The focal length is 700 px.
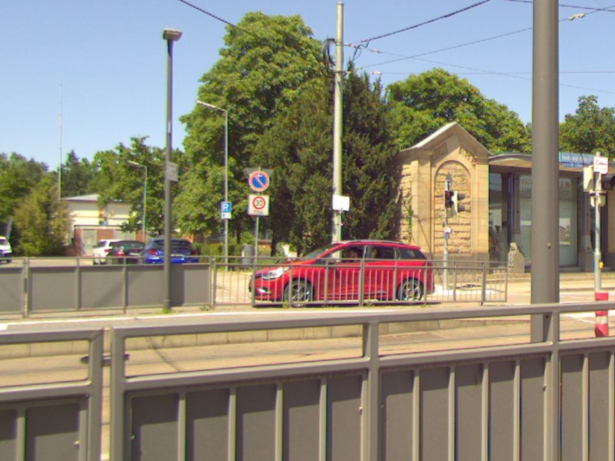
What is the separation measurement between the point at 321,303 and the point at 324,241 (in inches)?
429

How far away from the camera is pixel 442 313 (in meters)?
12.0

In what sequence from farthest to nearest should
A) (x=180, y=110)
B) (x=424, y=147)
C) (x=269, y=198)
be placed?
(x=180, y=110)
(x=269, y=198)
(x=424, y=147)

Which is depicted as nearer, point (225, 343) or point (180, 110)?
point (225, 343)

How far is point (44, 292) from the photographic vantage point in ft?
41.2

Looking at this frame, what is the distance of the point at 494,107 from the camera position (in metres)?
45.3

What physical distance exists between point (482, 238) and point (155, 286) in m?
14.4

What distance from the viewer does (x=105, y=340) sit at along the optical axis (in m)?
10.2

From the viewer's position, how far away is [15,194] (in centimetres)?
6848

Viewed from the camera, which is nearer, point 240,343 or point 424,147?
point 240,343

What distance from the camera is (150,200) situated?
2417 inches

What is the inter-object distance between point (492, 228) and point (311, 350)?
2243 cm

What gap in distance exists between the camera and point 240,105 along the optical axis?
3811 cm

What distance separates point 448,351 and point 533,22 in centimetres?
717

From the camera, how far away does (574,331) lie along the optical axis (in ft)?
35.0

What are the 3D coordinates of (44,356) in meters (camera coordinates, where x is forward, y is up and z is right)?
(9.57, -1.48, -3.14)

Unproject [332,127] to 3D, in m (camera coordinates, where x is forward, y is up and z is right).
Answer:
(23.69, 3.27, 0.85)

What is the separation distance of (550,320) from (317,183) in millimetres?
12277

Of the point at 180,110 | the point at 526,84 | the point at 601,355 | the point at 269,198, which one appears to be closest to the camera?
the point at 526,84

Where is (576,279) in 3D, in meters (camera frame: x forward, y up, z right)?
(23.44, -1.68, 9.35)

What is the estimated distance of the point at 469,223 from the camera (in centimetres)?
2446

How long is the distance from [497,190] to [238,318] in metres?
21.9

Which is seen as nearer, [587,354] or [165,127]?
[587,354]
